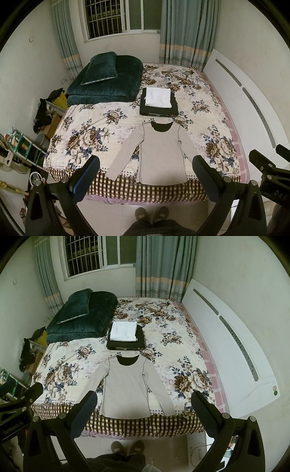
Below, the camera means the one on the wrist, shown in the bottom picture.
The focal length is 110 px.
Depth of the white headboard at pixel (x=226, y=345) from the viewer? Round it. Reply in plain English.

The white headboard at pixel (x=226, y=345) sits about 103 cm away.

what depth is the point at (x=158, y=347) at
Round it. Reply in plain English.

Its depth is about 106 cm.

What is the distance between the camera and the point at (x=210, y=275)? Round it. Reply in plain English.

Approximately 111 cm.

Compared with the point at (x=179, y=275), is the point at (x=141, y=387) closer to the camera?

Yes.

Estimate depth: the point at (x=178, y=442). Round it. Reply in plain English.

It's 131 cm away.

